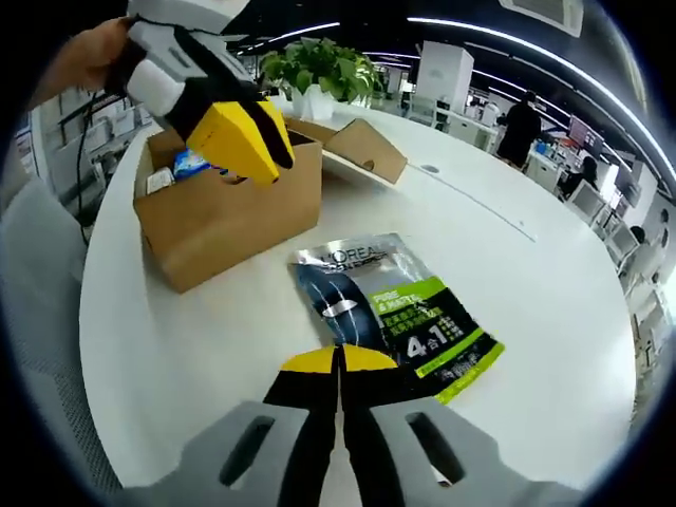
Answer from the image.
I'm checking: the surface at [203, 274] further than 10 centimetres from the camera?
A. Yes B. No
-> A
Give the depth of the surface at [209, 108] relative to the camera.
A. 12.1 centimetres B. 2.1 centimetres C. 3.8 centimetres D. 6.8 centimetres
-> D
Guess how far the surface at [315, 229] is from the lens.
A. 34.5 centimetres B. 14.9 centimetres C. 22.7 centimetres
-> C
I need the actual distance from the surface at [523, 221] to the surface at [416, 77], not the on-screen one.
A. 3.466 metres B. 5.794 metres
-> B
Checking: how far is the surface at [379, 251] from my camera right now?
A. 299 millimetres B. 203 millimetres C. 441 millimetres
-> B
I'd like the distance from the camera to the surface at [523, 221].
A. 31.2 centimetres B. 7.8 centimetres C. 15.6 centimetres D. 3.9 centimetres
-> A
